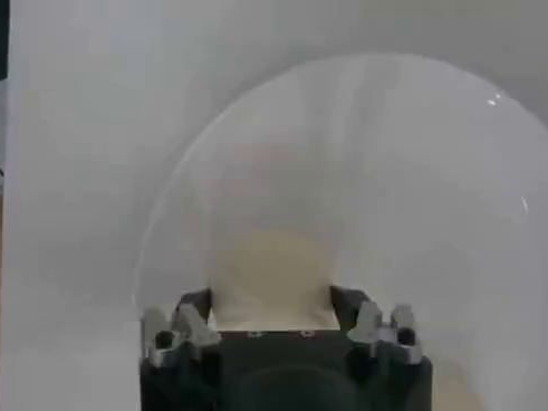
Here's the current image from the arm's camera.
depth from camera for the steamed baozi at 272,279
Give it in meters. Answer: About 0.22 m
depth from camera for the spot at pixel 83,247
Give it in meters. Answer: About 0.22 m
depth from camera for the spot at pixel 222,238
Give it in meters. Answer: About 0.22 m
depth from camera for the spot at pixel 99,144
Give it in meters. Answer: About 0.22 m
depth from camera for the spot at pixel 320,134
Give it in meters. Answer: About 0.23 m
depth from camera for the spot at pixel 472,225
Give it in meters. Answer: About 0.26 m
